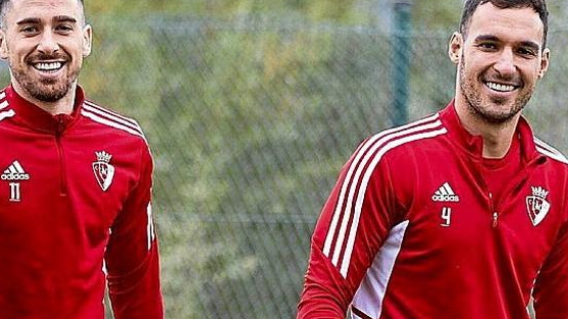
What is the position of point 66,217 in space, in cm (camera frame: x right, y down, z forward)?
(-63, 17, 793)

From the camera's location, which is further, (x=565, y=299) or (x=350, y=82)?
(x=350, y=82)

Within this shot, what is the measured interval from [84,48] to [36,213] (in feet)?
1.82

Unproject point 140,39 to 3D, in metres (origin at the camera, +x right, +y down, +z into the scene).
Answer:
(-0.70, -0.59, 13.44)

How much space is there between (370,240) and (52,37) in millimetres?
1214

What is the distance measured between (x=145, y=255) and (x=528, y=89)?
5.38 ft

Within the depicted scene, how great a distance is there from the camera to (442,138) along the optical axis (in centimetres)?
759

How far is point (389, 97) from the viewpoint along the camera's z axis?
12050 mm

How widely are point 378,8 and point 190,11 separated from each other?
2.45 metres

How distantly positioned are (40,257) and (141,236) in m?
0.77

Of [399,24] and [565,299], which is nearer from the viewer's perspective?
[565,299]

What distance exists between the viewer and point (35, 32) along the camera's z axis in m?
7.90

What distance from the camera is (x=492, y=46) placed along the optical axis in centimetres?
748

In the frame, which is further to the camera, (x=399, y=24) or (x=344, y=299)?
(x=399, y=24)

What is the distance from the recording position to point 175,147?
1318cm

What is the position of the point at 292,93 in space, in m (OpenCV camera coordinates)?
(0.04, -0.31, 12.84)

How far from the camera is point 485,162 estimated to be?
7.63 metres

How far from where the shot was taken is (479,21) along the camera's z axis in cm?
754

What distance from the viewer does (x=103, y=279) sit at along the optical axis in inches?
322

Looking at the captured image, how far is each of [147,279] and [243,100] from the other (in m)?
4.42

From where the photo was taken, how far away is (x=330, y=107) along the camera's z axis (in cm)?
1261
